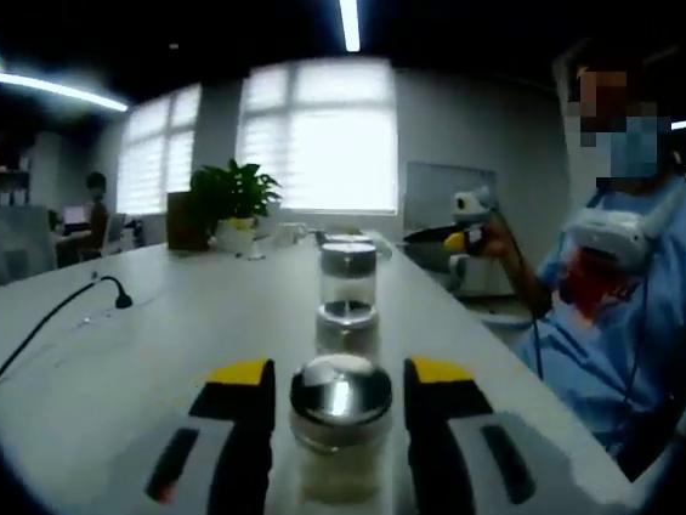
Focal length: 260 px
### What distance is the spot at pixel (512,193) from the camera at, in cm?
About 221.5 centimetres.

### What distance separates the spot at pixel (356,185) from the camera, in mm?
Roughly 2479 millimetres.

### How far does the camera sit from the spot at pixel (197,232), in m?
0.928 metres from the camera.

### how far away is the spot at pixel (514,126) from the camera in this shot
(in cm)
About 207.8 centimetres.

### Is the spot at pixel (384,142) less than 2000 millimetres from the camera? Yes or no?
no

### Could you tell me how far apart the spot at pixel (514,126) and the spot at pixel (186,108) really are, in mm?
Straight line: 4121 millimetres.

